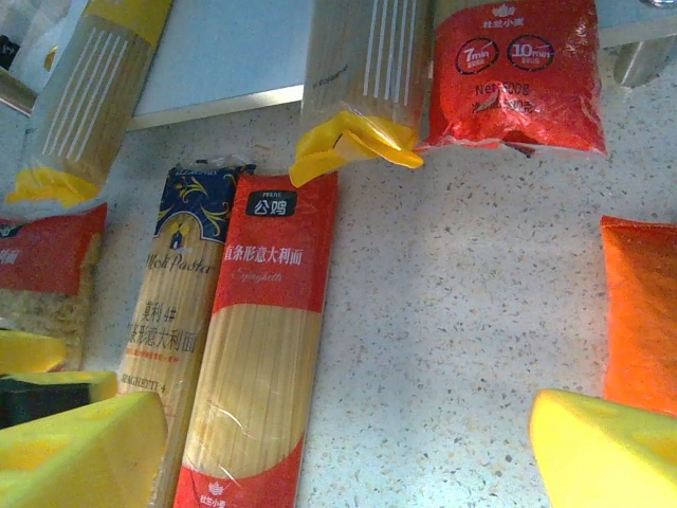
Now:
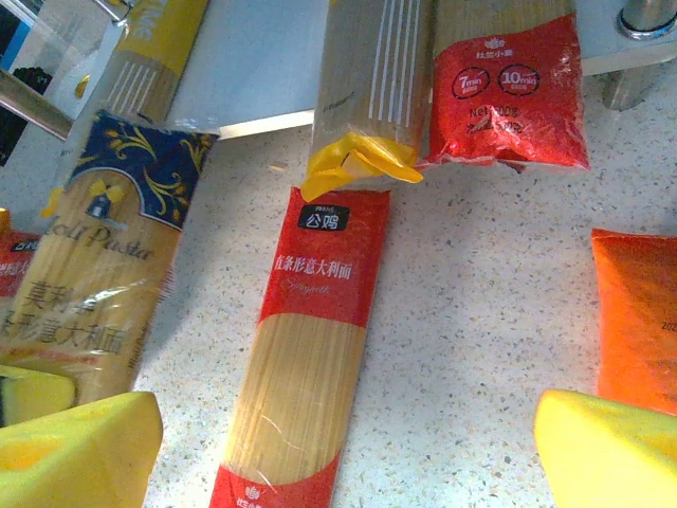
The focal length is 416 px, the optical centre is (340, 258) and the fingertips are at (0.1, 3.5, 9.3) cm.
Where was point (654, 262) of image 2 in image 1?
[668, 254]
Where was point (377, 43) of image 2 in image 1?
[372, 11]
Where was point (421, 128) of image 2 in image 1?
[420, 107]
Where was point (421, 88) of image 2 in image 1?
[420, 61]
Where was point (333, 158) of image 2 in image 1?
[324, 139]
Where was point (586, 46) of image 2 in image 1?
[604, 14]
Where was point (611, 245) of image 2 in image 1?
[623, 234]
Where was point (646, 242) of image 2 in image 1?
[660, 232]
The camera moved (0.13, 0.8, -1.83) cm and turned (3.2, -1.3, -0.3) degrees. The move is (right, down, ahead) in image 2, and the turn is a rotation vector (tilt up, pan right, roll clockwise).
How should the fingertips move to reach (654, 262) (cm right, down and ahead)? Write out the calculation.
Same point in image 1: (668, 254)
Lens distortion: small
Corrected for the turn = (668, 254) rotated by (-3.2, 1.3, 0.3) degrees = (684, 279)
Disparity in x = 684 - 654 = 30 px
Pixels from centre = 684 - 340 = 344 px
Depth = (focal length * move right - pixels from centre * move ahead) / disparity = (416 * 0.13 - 344 * (-1.83)) / 30 = (54.08 - (-629.52)) / 30 = 683.6 / 30 = 22.8 cm
Right of the camera: about 17.5 cm
Down from the camera: about 0.3 cm
From the fingertips = (right, down, depth) - fingertips = (17.5, 0.3, 22.8) - (0.1, 3.5, 9.3) = (17.4, -3.2, 13.5) cm
Between the fingers? no
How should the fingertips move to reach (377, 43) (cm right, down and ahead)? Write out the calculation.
Same point in image 1: (372, 11)
Lens distortion: small
Corrected for the turn = (372, 11) rotated by (-3.2, 1.3, 0.3) degrees = (382, 41)
Disparity in x = 382 - 377 = 5 px, too small to triangulate
Depth: about 25.6 cm
Right of the camera = (x - centre x) * depth / focal length = (377 - 340) * 25.6 / 416 = 2.3 cm
Down from the camera = (y - centre y) * depth / focal length = (43 - 258) * 25.6 / 416 = -13.2 cm
From the fingertips = (right, down, depth) - fingertips = (2.3, -13.2, 25.6) - (0.1, 3.5, 9.3) = (2.2, -16.7, 16.3) cm
Between the fingers? no
